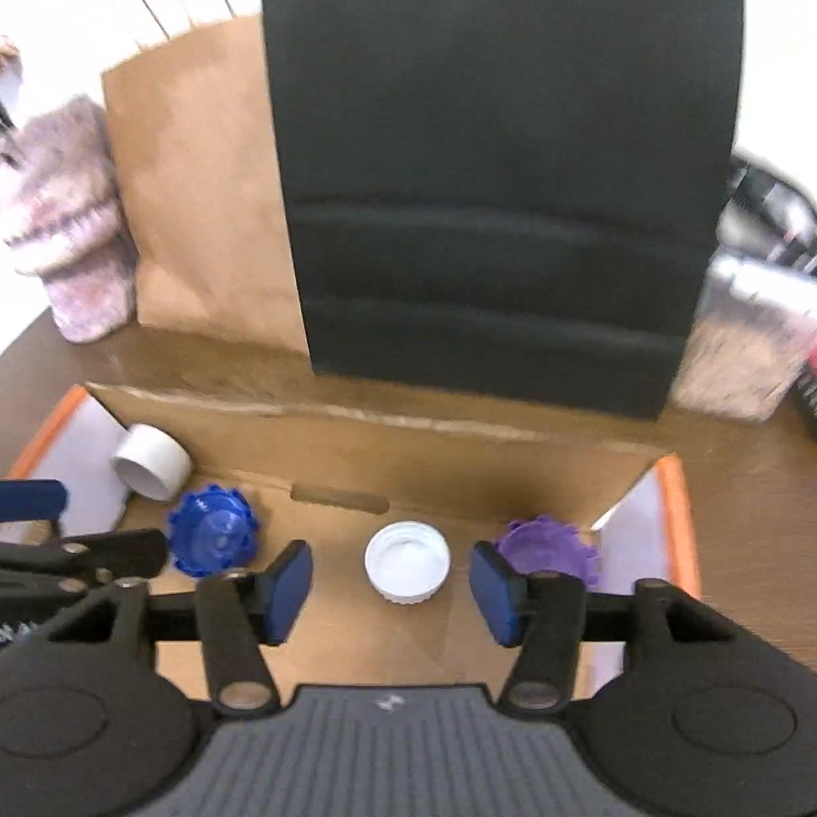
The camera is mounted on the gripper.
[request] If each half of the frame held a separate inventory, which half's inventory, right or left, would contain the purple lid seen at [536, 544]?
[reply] right
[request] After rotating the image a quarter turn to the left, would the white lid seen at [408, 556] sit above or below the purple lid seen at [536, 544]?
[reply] below
